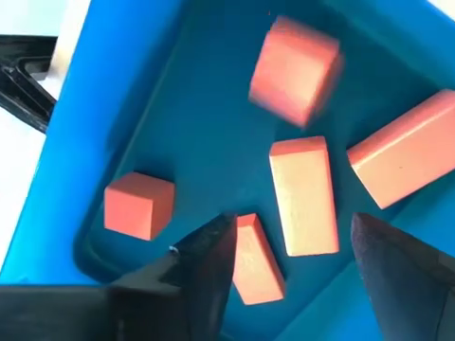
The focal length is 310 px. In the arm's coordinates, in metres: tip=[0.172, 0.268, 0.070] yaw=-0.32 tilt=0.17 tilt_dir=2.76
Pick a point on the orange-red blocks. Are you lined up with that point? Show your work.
Orange-red blocks: pixel (300, 195)
Going straight down, the gripper lands at: (309, 178)
Gap right in the image: about -0.004 m
Gap up in the image: about -0.010 m
Image right, in the arm's axes = (cos(yaw), sin(yaw)) = (cos(-0.32), sin(-0.32)) = (0.949, -0.315)
Image up, in the arm's axes = (-sin(yaw), cos(yaw)) = (0.315, 0.949)
Move = gap right * image right + gap up * image up = -0.004 * (0.949, -0.315) + (-0.010) * (0.315, 0.949) = (-0.007, -0.008) m
Goal = tip + move = (0.172, 0.268) + (-0.007, -0.008) = (0.165, 0.260) m
Length of the move = sqrt((-0.007)^2 + (-0.008)^2) = 0.011 m
Lined up (within 0.02 m)? 0.011 < 0.02, so yes
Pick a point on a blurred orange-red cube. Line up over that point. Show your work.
Blurred orange-red cube: pixel (294, 68)
Going straight down, the gripper lands at: (309, 178)
Gap right in the image: about -0.008 m
Gap up in the image: about 0.053 m
Image right, in the arm's axes = (cos(yaw), sin(yaw)) = (cos(-0.32), sin(-0.32)) = (0.949, -0.315)
Image up, in the arm's axes = (-sin(yaw), cos(yaw)) = (0.315, 0.949)
Move = gap right * image right + gap up * image up = -0.008 * (0.949, -0.315) + 0.053 * (0.315, 0.949) = (0.009, 0.053) m
Goal = tip + move = (0.172, 0.268) + (0.009, 0.053) = (0.181, 0.321) m
Length of the move = sqrt(0.009^2 + 0.053^2) = 0.054 m
Already lined up (within 0.02 m)? 0.054 >= 0.02, so no
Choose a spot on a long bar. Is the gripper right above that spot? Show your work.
Long bar: pixel (421, 146)
Going straight down, the gripper lands at: (309, 178)
Gap right in the image: about 0.052 m
Gap up in the image: about 0.018 m
Image right, in the arm's axes = (cos(yaw), sin(yaw)) = (cos(-0.32), sin(-0.32)) = (0.949, -0.315)
Image up, in the arm's axes = (-sin(yaw), cos(yaw)) = (0.315, 0.949)
Move = gap right * image right + gap up * image up = 0.052 * (0.949, -0.315) + 0.018 * (0.315, 0.949) = (0.055, 0.001) m
Goal = tip + move = (0.172, 0.268) + (0.055, 0.001) = (0.227, 0.269) m
Length of the move = sqrt(0.055^2 + 0.001^2) = 0.055 m
Lined up (within 0.02 m)? 0.055 >= 0.02, so no
